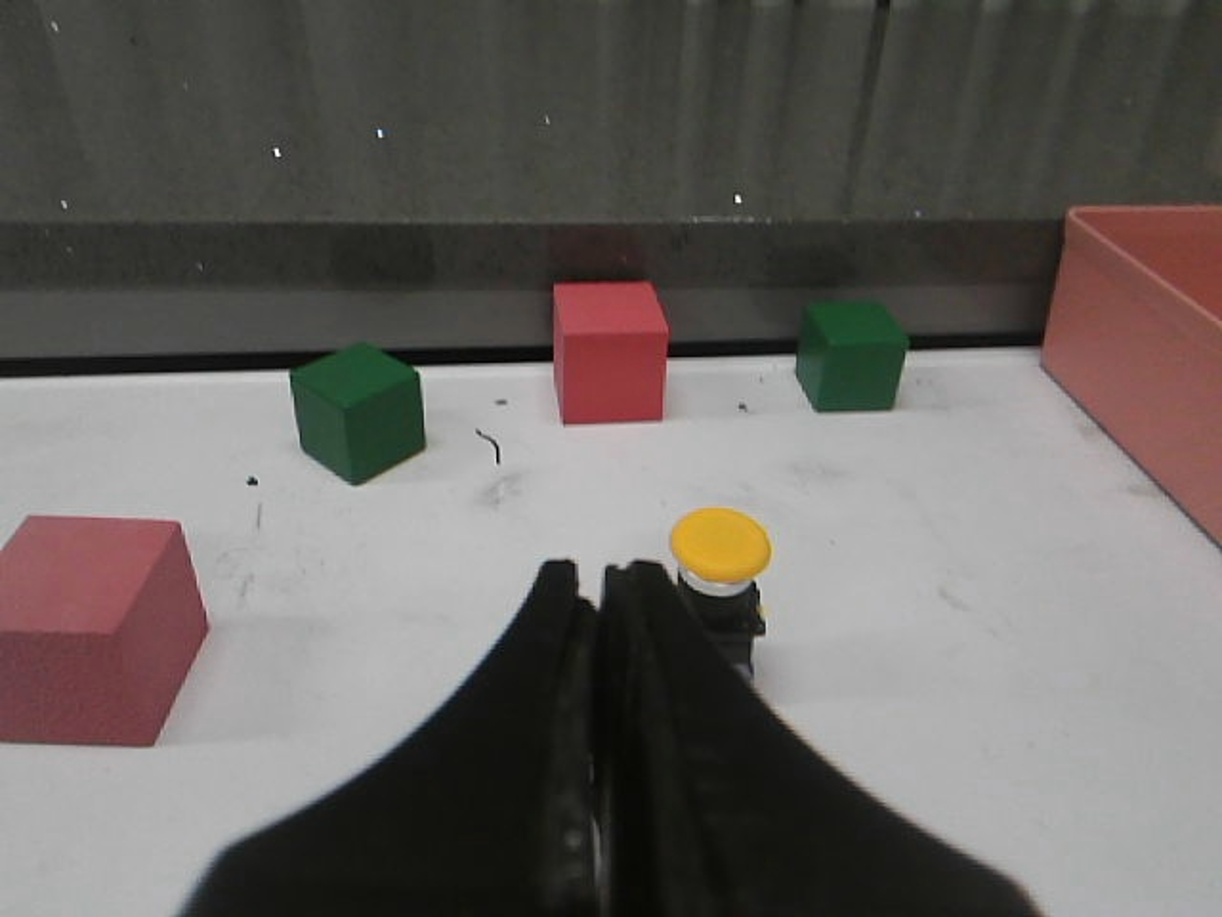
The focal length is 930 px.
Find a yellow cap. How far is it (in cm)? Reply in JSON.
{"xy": [718, 543], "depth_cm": 34.7}
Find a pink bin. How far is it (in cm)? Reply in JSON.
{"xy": [1135, 323], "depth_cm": 51.8}
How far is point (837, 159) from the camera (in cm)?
65.8
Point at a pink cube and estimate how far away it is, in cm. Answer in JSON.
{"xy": [104, 625], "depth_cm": 32.1}
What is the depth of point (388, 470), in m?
0.494
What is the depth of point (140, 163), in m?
0.582
